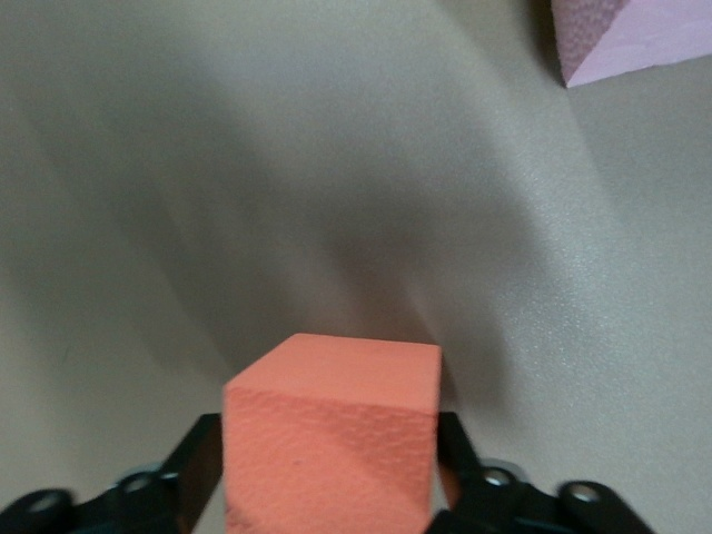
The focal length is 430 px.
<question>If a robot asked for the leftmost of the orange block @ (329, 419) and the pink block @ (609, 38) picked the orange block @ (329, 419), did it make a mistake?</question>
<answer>No.</answer>
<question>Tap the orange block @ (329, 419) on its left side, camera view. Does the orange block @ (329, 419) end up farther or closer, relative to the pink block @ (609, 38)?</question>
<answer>Closer.</answer>
